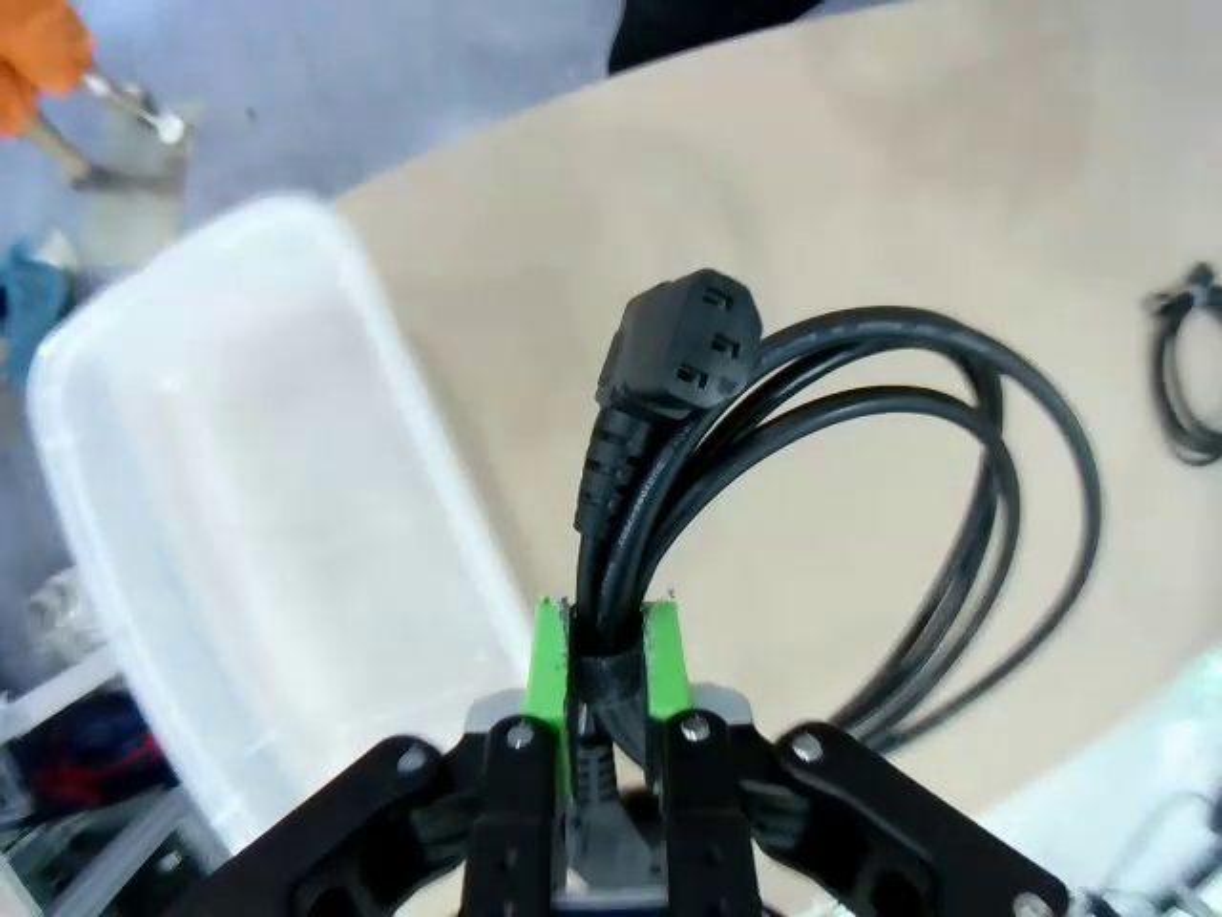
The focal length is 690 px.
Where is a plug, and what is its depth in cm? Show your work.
Location: (684, 348)
Endpoints: (620, 326), (751, 369)
Span in pixels = √((751 - 620)² + (369 - 326)²) = 138 px
Real span ≈ 2.7 cm
Depth = focal length × real span / span in pixels = 690 × 2.7 / 138 = 13.5 cm
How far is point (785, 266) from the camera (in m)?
0.403
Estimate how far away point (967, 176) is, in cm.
39.9
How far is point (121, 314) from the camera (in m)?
0.301
